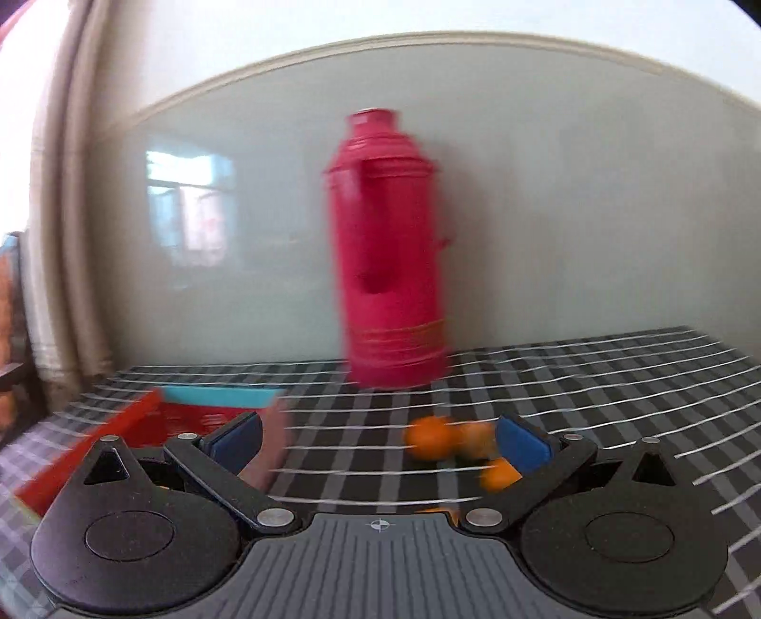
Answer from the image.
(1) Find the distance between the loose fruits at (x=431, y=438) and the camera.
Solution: 0.282m
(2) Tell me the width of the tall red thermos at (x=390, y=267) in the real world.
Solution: 0.137m
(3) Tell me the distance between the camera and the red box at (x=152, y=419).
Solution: 0.331m
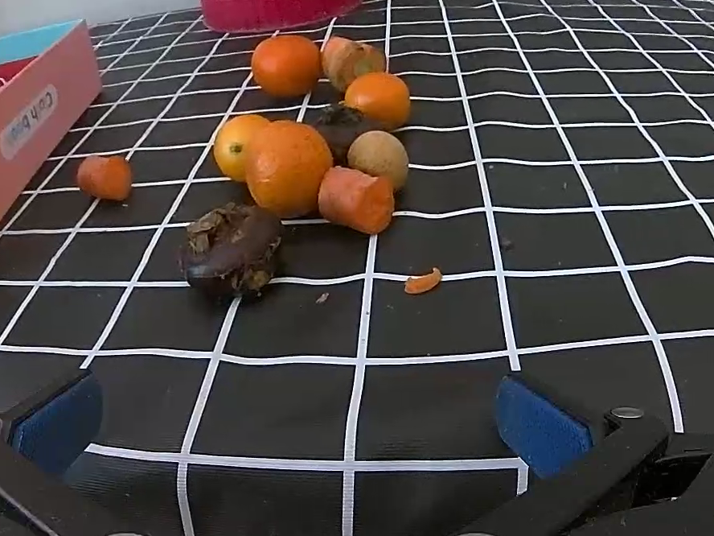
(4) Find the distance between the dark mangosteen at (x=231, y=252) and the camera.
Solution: 0.204m
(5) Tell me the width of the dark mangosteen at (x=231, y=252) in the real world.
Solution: 0.033m
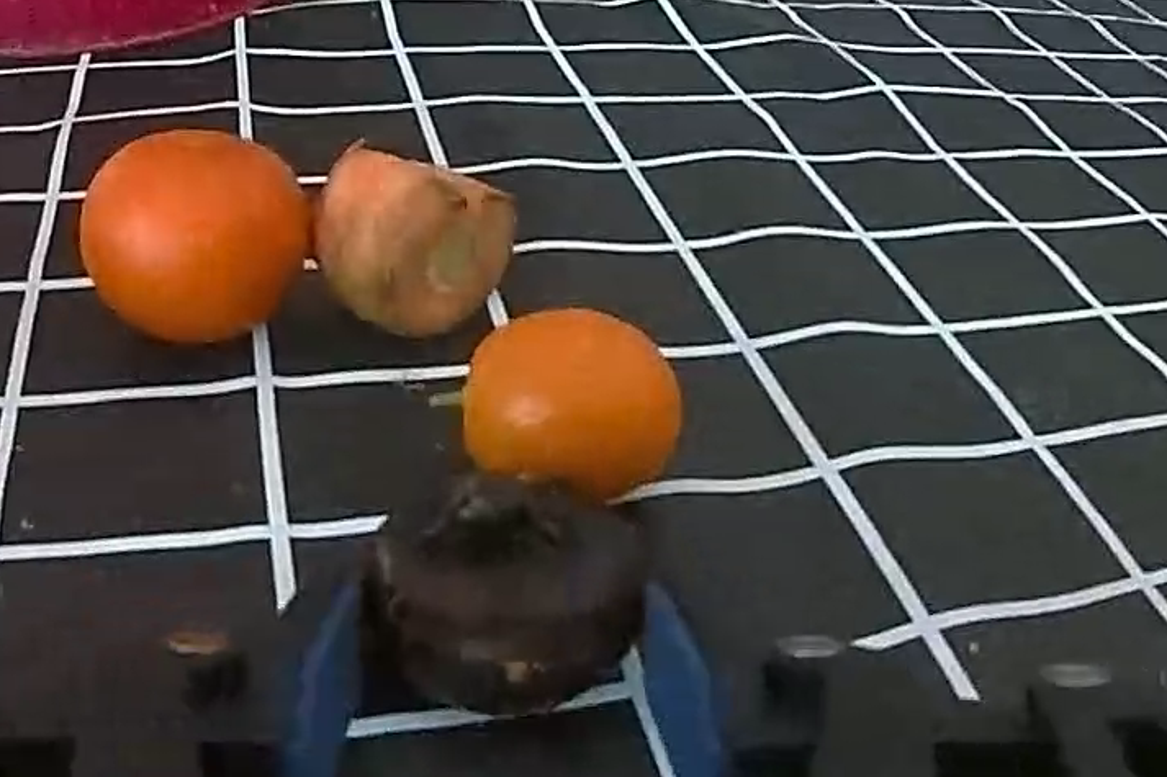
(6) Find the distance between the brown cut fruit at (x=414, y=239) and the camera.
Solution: 0.213m
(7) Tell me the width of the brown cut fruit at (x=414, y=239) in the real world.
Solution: 0.036m
